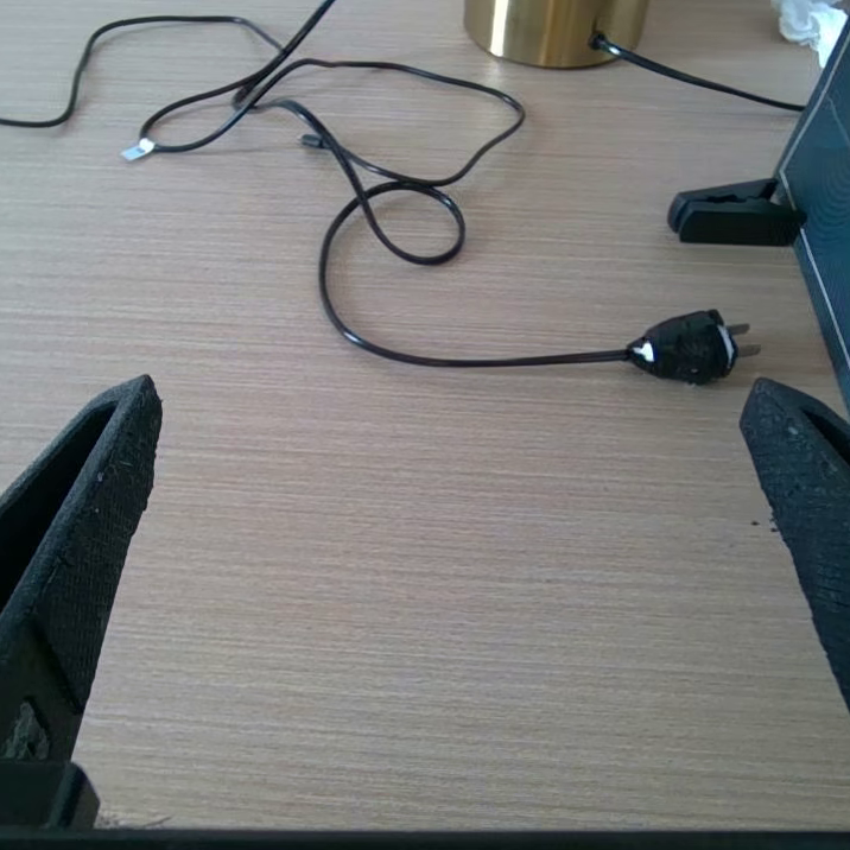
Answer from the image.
Let me know whether the small black plug at [687, 349] exceeds 5 centimetres in width. Return a boolean.
false
How far does the camera sit from the small black plug at [687, 349]? Round it. Spell it out.
thirty-three centimetres
